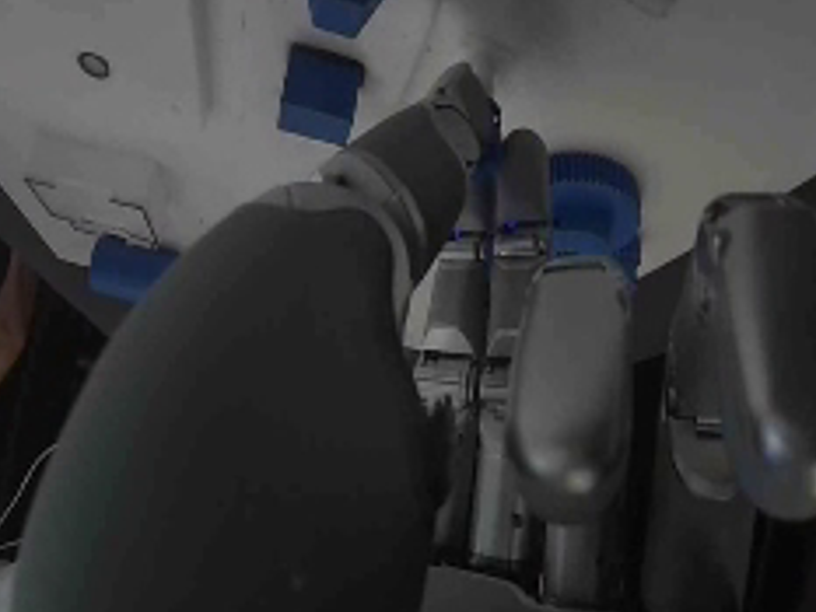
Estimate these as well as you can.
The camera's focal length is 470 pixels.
> I'd like to know the width of the blue block at (320, 92). Give it in metres.
0.019
> For this image, determine the depth of the blue block at (320, 92). Give it in metres.
0.126
